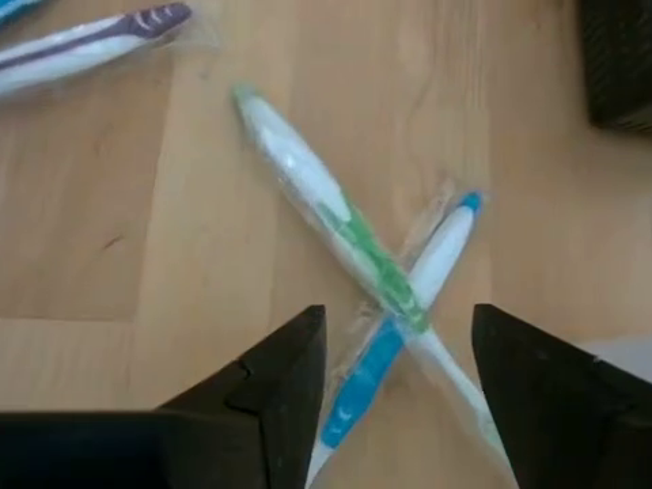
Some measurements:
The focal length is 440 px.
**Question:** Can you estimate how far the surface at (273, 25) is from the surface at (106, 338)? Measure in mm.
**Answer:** 143

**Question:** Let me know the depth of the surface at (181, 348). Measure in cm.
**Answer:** 15.8

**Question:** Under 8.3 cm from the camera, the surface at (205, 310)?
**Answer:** nope

